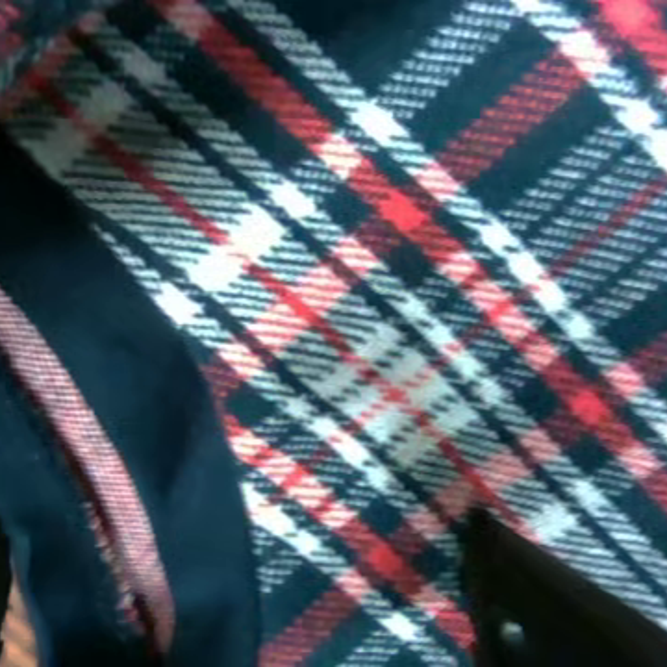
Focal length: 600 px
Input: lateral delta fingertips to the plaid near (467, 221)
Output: 3.4 centimeters right
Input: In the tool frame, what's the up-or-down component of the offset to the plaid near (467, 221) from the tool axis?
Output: 4.8 centimeters up
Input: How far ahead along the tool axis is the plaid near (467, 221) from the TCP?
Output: 1.6 centimeters
